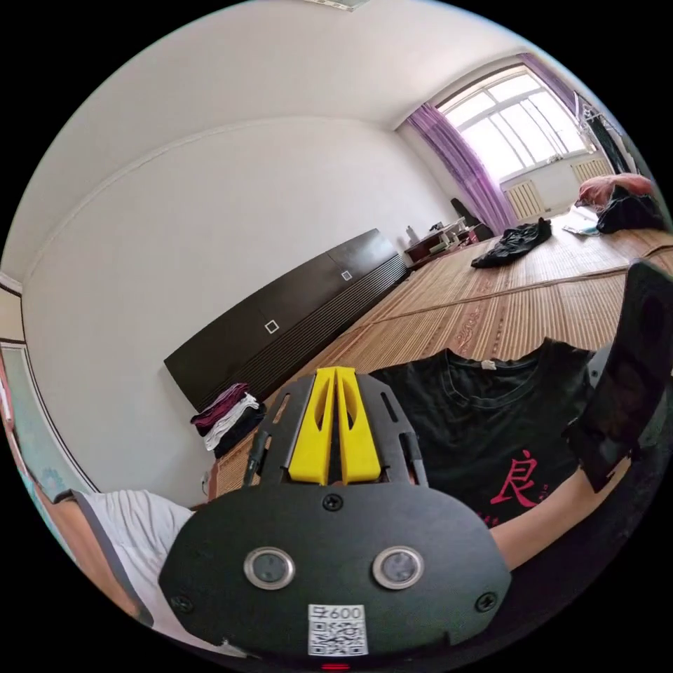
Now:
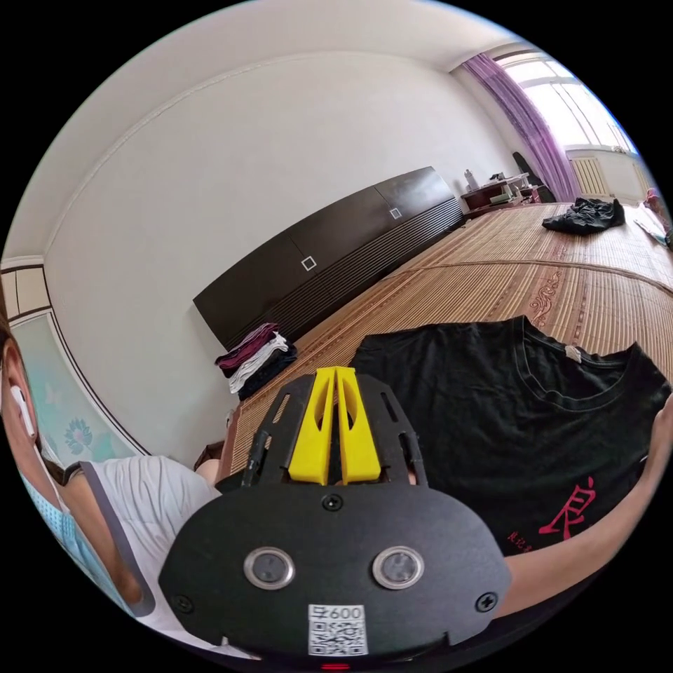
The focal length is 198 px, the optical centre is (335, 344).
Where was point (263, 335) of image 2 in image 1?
[234, 394]
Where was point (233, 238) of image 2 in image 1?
[202, 303]
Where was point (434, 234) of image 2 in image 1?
[382, 290]
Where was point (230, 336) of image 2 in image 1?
[201, 398]
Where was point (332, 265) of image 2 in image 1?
[293, 327]
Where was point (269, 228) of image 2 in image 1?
[235, 294]
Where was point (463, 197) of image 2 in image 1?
[406, 252]
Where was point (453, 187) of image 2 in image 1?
[397, 244]
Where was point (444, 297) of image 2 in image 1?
[389, 346]
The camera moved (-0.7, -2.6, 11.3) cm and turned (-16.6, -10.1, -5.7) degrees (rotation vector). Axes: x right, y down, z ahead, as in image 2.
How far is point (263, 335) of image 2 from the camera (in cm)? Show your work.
Match in image 1: (234, 394)
Lens distortion: too large to triangulate
Depth by eye ≈ 92.8 cm
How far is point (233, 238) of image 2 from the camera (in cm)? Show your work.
Match in image 1: (202, 303)
Lens distortion: too large to triangulate
Depth by eye ≈ 122.8 cm
